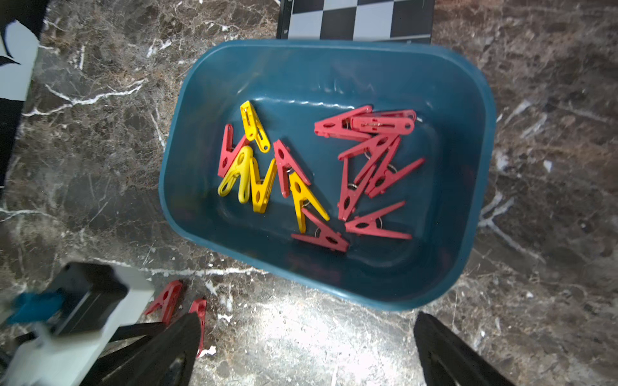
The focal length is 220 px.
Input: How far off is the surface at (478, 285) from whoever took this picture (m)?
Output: approximately 0.179 m
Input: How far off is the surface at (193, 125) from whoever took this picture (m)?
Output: approximately 0.211 m
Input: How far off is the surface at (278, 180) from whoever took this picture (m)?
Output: approximately 0.232 m
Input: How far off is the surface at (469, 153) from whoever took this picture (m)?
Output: approximately 0.150 m
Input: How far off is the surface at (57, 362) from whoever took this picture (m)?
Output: approximately 0.126 m
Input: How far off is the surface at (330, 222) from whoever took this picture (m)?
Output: approximately 0.212 m
